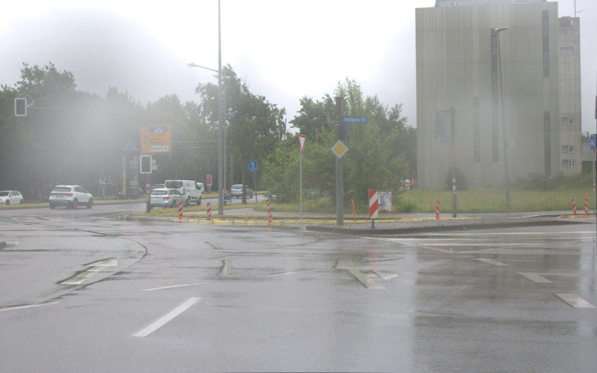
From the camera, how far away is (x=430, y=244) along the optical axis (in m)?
27.9

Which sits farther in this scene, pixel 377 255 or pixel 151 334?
pixel 377 255

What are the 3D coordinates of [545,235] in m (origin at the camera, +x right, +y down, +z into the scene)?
(6.44, 1.35, 27.54)

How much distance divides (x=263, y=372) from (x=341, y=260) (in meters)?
23.3

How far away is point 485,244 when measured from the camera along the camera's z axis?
77.1 feet

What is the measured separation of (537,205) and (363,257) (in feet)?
69.5

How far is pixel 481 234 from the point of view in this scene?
27.6m

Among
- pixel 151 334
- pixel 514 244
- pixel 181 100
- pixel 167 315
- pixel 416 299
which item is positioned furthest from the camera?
pixel 181 100

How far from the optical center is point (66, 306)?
11376mm

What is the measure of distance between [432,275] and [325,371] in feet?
66.9

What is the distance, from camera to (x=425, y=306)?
28.0 meters

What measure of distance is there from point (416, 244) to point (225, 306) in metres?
17.0

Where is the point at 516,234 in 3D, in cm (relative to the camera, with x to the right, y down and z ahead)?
(573, 135, 2769)

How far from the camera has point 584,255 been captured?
41.4 m

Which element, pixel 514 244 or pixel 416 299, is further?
pixel 416 299

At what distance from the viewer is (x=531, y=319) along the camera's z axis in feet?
36.3

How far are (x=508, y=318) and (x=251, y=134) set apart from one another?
6732 centimetres

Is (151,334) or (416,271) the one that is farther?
(416,271)

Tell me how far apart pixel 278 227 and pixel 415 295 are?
10384mm

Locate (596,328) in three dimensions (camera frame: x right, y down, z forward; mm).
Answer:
(2955, 1427, 10496)

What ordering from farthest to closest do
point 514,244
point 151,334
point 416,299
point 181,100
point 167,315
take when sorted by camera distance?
point 181,100, point 416,299, point 514,244, point 167,315, point 151,334

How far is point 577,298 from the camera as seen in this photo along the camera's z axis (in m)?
13.0

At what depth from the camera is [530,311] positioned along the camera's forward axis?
11394 mm
